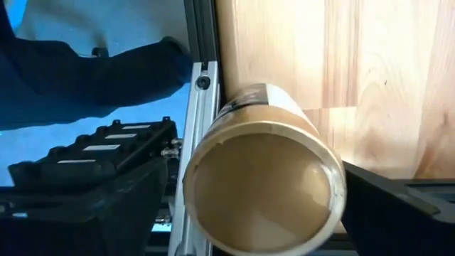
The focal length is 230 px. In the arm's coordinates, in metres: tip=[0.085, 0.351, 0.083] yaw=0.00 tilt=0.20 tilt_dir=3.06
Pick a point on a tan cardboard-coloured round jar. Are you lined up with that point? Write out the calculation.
Tan cardboard-coloured round jar: pixel (263, 185)
Going straight down, the gripper lands at: (250, 168)
Gap right in the image ≈ 0.008 m
Gap up in the image ≈ 0.009 m (as if seen from straight overhead; perspective puts the point's pixel below the landing spot)
Image right, in the arm's axes = (cos(yaw), sin(yaw)) = (cos(0.00), sin(0.00)) = (1.000, 0.000)
Image up, in the arm's axes = (-sin(yaw), cos(yaw)) = (0.000, 1.000)
Move = gap right × image right + gap up × image up = 0.008 × (1.000, 0.000) + 0.009 × (0.000, 1.000) = (0.008, 0.009) m
New position = tip + move = (0.085, 0.351) + (0.008, 0.009) = (0.093, 0.360) m
Length of the move = √(0.008² + 0.009²) = 0.012 m
Lined up (within 0.02 m)? 0.012 < 0.02, so yes
